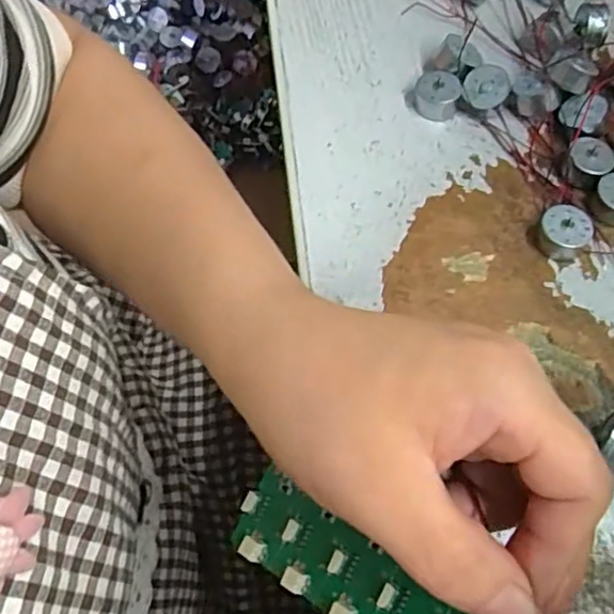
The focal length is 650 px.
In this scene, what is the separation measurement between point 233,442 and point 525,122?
248mm

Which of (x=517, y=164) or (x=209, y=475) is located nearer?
(x=517, y=164)

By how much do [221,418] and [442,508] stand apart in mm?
248

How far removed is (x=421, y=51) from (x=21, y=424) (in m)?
0.28

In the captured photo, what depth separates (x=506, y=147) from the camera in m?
0.33

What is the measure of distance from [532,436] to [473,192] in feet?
0.58

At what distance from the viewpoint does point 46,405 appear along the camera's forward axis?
21.5 centimetres

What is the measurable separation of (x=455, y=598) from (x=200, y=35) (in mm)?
583

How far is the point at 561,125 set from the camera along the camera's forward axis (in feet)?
1.08

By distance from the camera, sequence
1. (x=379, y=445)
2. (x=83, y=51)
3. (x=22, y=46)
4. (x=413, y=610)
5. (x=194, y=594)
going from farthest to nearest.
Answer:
(x=194, y=594) > (x=83, y=51) > (x=22, y=46) > (x=413, y=610) > (x=379, y=445)

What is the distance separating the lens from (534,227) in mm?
306

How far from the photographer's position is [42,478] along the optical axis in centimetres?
21.4

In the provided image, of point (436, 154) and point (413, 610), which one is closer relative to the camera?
point (413, 610)

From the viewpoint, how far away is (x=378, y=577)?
0.21 m

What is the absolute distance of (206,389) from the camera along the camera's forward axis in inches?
16.11

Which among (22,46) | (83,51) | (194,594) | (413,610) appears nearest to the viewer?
(413,610)

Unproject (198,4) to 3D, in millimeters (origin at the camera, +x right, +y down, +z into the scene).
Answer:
(-112, -313, 666)

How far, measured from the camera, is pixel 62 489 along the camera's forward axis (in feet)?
0.72

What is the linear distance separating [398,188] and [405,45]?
3.92 inches

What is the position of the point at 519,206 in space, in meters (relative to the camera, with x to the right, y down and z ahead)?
(0.105, -0.049, 0.311)

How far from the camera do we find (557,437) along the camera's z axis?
16.5 cm

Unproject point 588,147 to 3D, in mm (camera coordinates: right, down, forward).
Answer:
(140, -79, 310)

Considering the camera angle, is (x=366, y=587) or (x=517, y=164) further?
(x=517, y=164)
